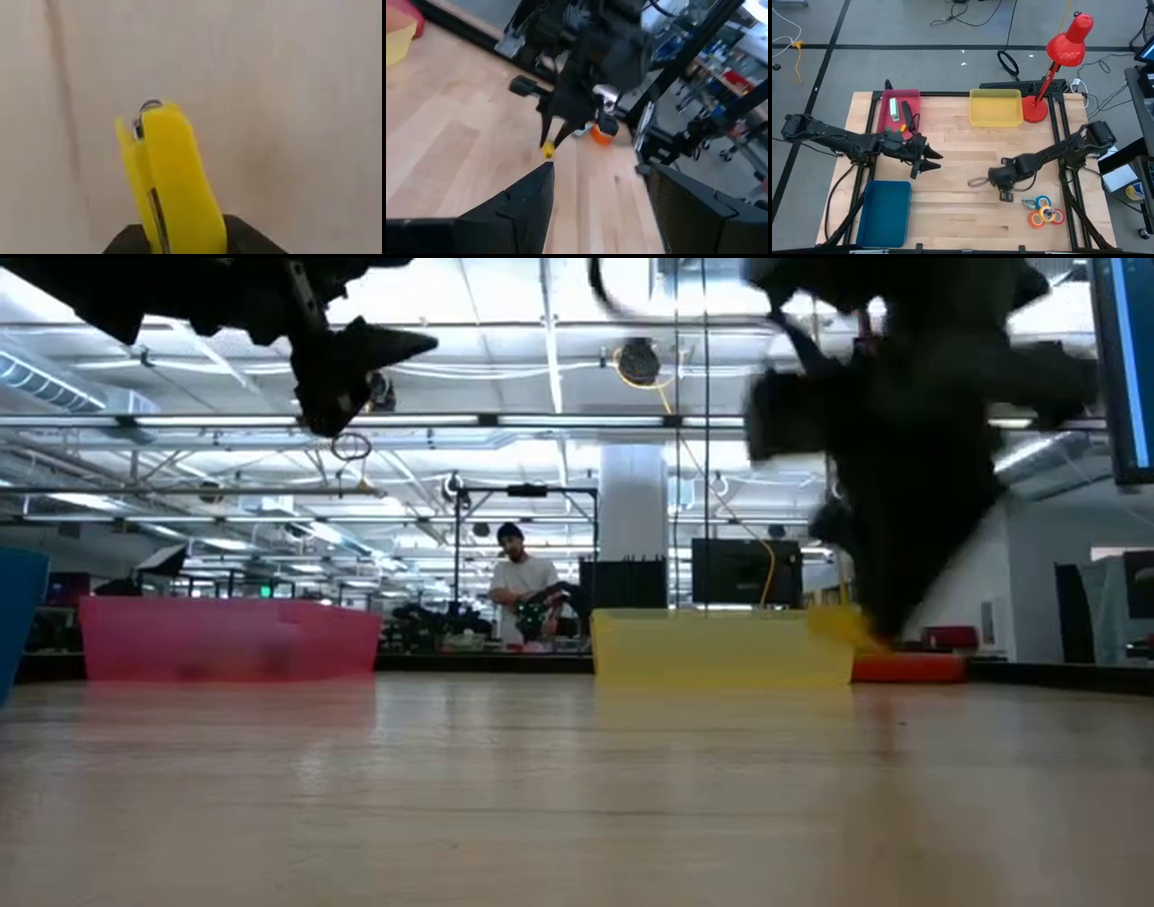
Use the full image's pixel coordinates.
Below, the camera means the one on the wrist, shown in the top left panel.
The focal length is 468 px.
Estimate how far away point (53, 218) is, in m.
0.139
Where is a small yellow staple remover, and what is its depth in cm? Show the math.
Position in the image: (170, 197)
Edges: (136, 207), (210, 187)
Span in pixels = √((210 − 136)² + (207 − 187)²) = 77 px
Real span ≈ 1.5 cm
Depth = focal length × real span ÷ span in pixels = 468 × 1.5 ÷ 77 = 9.1 cm
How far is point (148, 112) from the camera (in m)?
0.089
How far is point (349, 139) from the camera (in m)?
0.126
